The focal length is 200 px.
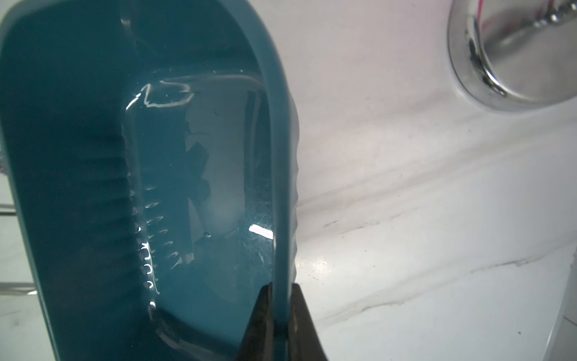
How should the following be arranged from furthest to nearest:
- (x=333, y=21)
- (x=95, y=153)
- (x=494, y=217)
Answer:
(x=494, y=217), (x=333, y=21), (x=95, y=153)

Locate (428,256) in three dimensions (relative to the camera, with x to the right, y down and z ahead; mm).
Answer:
(166, 79, 225)

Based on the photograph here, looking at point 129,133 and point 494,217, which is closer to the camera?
point 129,133

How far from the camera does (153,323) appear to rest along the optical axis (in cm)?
20.8

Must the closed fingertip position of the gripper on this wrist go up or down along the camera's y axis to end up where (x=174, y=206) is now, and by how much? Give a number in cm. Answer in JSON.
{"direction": "up", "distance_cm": 2.8}

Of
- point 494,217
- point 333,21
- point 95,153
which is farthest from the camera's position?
point 494,217

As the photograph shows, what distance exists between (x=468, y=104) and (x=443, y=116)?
2.6 centimetres

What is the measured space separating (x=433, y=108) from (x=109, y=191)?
30.8 cm

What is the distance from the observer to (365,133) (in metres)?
0.208

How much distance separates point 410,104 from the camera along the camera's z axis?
202 mm

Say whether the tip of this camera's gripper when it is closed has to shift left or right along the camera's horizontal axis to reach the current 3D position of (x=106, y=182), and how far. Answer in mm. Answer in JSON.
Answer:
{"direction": "left", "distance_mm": 144}

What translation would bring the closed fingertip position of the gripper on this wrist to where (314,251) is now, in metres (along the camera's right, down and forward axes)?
(0.038, 0.024, 0.135)

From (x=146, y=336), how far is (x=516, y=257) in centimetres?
39.9

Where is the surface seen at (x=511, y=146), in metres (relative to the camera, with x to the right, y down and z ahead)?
(0.236, -0.033, 0.204)

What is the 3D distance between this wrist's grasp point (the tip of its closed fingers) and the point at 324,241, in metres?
0.142

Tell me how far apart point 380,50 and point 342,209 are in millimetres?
153

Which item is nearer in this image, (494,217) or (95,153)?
(95,153)

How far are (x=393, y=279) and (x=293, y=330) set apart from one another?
8.46 inches

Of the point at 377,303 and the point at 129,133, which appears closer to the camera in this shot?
the point at 129,133

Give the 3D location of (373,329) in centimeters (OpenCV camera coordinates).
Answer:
(11.1, 16.5, 24.0)

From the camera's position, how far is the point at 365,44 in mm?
196

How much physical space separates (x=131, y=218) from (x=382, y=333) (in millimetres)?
298

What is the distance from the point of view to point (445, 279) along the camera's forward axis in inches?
8.96

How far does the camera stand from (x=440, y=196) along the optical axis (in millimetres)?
214

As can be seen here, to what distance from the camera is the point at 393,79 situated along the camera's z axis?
0.200 m

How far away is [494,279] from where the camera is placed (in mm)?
225

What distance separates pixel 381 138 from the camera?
20.8 centimetres
